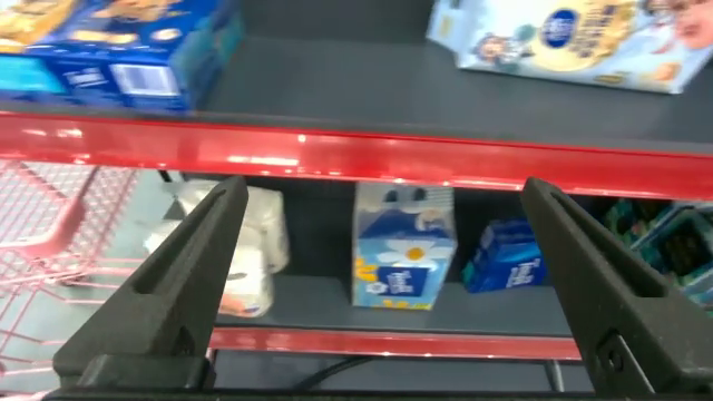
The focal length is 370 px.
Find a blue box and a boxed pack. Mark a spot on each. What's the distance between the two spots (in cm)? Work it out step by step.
Blue box: at (404, 224), depth ~ 50.5 cm
Boxed pack: at (506, 265), depth ~ 60.0 cm
Offset in the image plane ~ 19.3 cm
Depth offset = 60.0 - 50.5 = 9.5 cm
Straight-line distance = sqrt(offset in the image plane**2 + depth offset**2) = sqrt(19.3**2 + 9.5**2) = 21.5 cm
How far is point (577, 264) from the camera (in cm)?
9.5
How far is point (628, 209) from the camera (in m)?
0.658
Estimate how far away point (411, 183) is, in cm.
30.2
